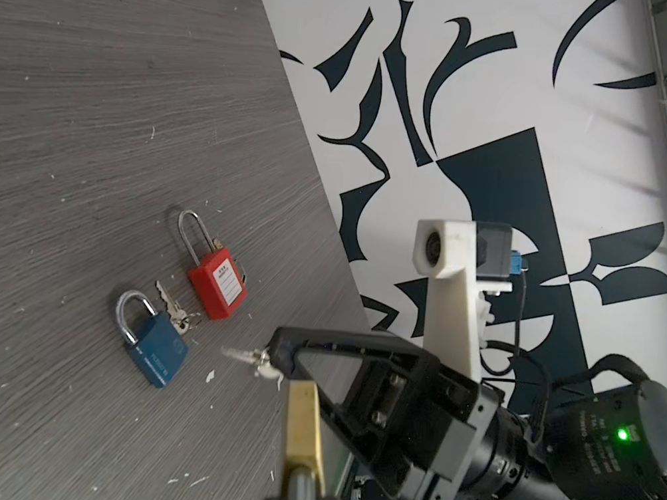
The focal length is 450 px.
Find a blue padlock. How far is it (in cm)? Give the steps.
Location: (158, 348)
Endpoints: (127, 349), (171, 321)
Apparent size = √((171 − 127)² + (349 − 321)²) = 52 px
Physical size ≈ 3.5 cm
Distance from the camera = focal length × physical size / apparent size = 450 × 3.5 / 52 = 30.3 cm
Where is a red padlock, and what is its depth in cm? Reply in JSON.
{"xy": [216, 276], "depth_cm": 36.5}
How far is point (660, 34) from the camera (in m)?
0.510
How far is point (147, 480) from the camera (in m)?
0.289
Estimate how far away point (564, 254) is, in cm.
64.6
